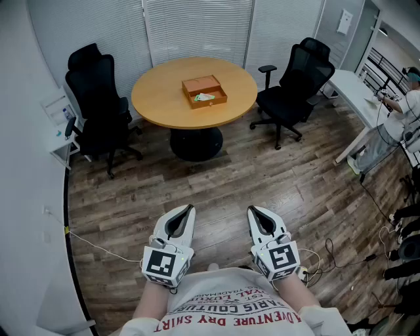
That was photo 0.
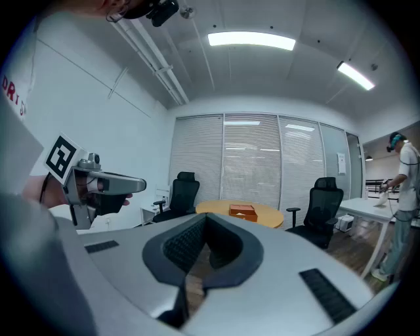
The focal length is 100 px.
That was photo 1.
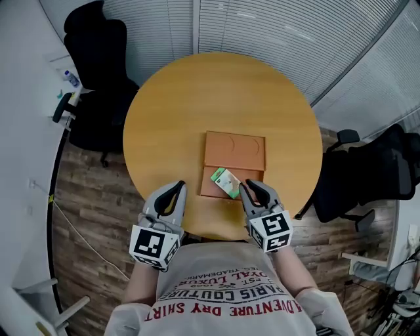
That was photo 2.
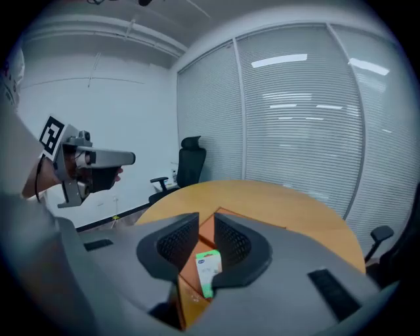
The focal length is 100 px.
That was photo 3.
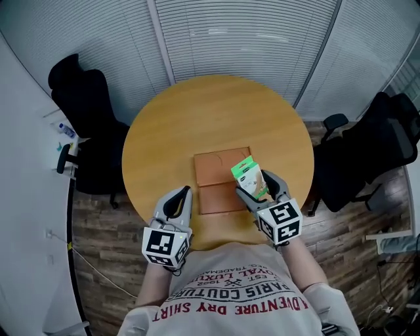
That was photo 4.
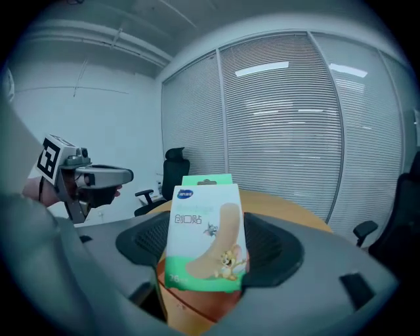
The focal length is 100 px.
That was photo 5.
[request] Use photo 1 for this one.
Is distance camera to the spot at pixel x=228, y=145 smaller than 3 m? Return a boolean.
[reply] True
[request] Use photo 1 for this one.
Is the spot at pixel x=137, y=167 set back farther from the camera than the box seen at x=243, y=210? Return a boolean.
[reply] True
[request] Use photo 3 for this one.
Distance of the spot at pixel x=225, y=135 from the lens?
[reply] About 1.06 m.
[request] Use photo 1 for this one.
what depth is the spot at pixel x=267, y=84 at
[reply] About 1.76 m.
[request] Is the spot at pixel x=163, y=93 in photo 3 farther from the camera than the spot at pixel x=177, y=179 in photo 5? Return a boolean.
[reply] True
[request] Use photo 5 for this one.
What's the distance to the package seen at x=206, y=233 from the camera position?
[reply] About 0.08 m.
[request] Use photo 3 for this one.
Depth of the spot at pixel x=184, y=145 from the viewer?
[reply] About 1.28 m.
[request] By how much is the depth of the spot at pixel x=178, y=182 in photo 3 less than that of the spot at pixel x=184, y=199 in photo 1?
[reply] 0.26 m.
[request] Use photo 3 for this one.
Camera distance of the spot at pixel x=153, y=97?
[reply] About 1.35 m.
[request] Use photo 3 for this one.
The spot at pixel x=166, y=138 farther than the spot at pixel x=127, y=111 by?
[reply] About 0.54 m.
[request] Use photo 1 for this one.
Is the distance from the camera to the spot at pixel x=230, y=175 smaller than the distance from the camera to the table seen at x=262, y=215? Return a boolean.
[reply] False
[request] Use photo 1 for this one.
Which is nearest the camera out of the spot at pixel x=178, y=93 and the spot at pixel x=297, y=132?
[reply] The spot at pixel x=297, y=132.
